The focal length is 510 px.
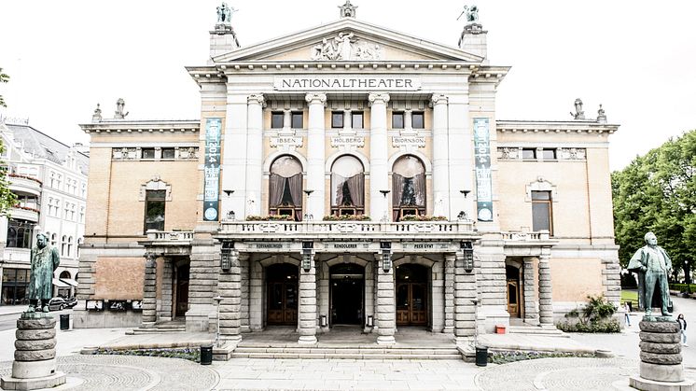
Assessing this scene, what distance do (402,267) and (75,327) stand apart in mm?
22435

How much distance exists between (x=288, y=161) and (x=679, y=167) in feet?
138

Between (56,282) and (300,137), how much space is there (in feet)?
130

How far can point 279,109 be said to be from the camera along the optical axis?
1307 inches

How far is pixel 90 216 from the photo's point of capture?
3669 cm

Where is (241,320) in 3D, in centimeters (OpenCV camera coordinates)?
(-611, 715, 2939)

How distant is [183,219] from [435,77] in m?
20.0

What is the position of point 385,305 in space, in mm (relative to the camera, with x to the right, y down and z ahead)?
(1979, 5765, 26922)

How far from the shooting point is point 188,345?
26.1 metres

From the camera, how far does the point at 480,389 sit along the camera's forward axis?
61.6 ft

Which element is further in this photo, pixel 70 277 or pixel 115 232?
pixel 70 277

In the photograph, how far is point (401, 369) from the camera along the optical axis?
22.7 m

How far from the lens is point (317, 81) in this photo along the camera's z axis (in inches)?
1272

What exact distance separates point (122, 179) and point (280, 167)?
42.0 feet

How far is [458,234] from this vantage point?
27.6 metres

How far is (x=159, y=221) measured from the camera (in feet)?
121

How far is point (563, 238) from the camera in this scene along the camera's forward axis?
36125mm

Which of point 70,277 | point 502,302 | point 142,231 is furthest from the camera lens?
point 70,277

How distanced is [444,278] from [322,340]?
823cm

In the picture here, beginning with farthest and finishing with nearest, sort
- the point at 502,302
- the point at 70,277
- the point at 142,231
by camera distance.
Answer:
the point at 70,277
the point at 142,231
the point at 502,302

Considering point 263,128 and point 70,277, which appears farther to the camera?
point 70,277

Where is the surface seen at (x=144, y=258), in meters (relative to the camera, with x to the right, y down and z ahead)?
(-14.10, 4.32, 35.56)
